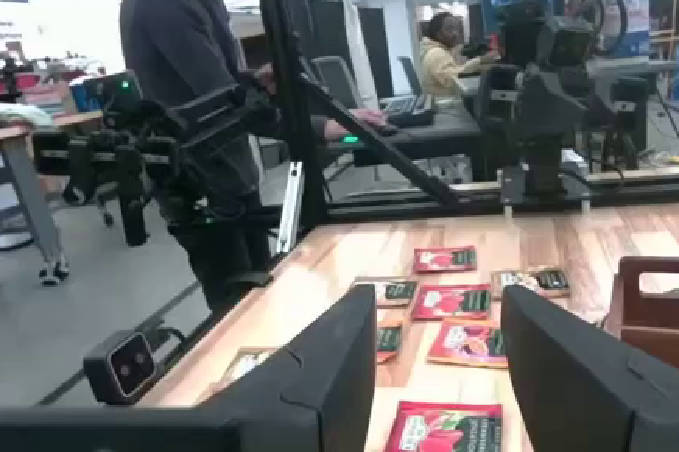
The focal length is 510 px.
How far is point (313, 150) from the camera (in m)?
0.79
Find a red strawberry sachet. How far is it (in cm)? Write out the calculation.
Position in the image: (443, 446)
Endpoints: (389, 440), (501, 443)
Span in pixels = sqrt((501 - 389)^2 + (443 - 440)^2) = 112 px
Actual span ≈ 7.4 cm
Depth = focal length * actual span / span in pixels = 510 * 7.4 / 112 = 33.7 cm
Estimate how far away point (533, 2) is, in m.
0.58
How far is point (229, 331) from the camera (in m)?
0.52
